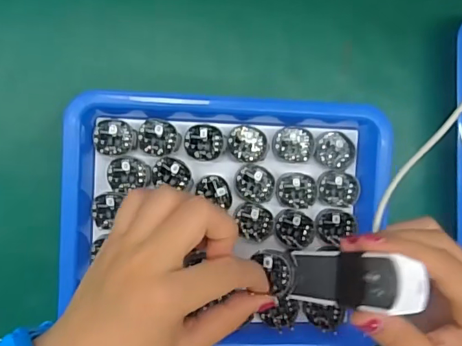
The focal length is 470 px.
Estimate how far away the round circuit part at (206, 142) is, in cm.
32.1
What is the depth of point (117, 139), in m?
0.313
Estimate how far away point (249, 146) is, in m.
0.319
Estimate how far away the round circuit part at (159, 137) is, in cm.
31.7
